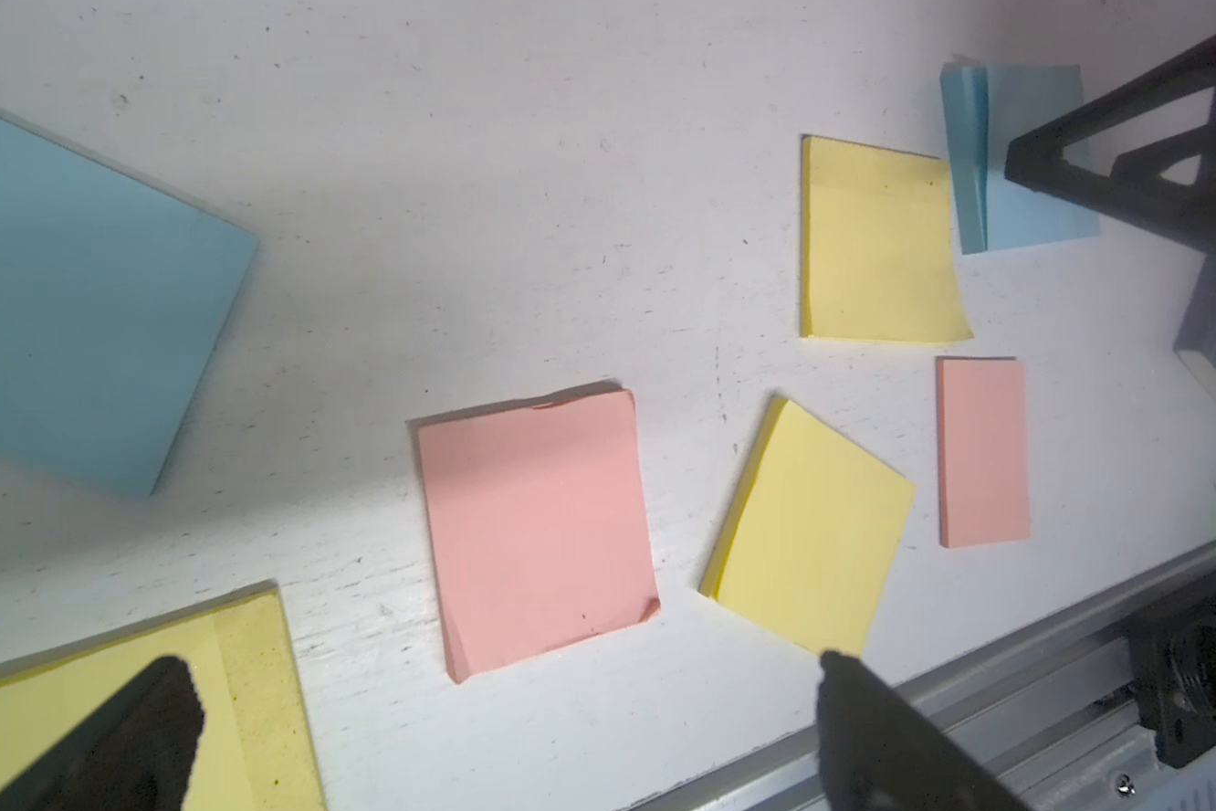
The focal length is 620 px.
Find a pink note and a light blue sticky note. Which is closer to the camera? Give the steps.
Pink note: pixel (526, 475), depth ≈ 20.5 cm
Light blue sticky note: pixel (57, 292), depth ≈ 17.0 cm
Comparison: 17.0 < 20.5
Closer to the camera: light blue sticky note
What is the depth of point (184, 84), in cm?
18.2
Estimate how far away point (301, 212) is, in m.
0.191
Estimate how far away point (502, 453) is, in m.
0.204
